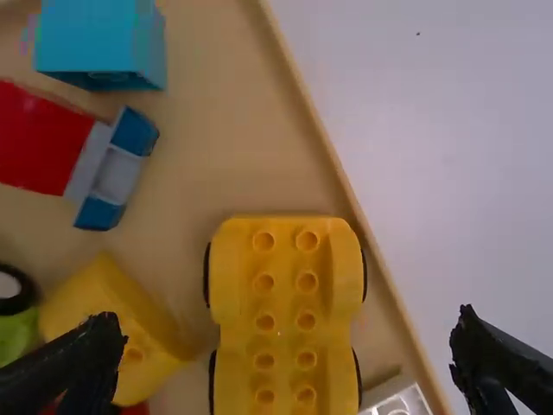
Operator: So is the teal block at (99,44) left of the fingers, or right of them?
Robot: left
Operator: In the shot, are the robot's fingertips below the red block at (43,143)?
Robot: yes
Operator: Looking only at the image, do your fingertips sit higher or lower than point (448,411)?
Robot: higher
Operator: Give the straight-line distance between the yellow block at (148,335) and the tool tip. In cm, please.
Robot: 6.8
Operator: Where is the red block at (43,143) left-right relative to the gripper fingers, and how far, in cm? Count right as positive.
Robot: -8.4
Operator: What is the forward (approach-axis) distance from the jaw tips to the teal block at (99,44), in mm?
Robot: 49
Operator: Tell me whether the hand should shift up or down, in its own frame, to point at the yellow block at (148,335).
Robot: down
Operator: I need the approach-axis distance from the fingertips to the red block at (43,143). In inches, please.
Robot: 1.7
